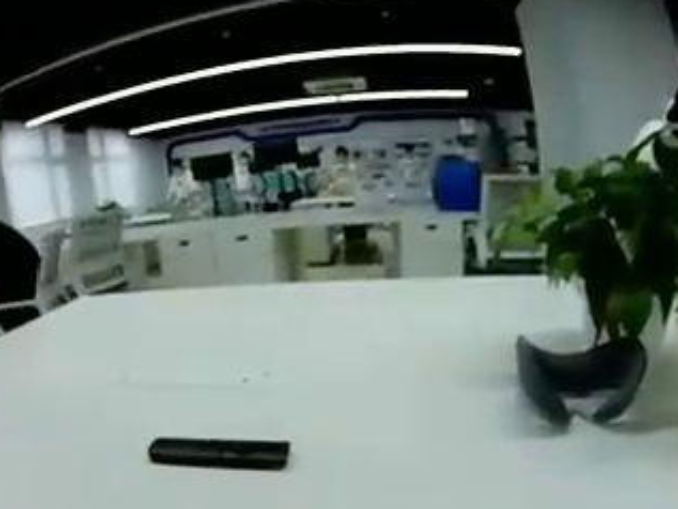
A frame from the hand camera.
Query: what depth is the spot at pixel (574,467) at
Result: 38.2 centimeters
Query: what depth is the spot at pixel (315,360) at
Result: 67.7 centimeters
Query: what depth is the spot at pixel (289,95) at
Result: 493.2 centimeters
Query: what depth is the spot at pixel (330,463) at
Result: 41.9 centimeters
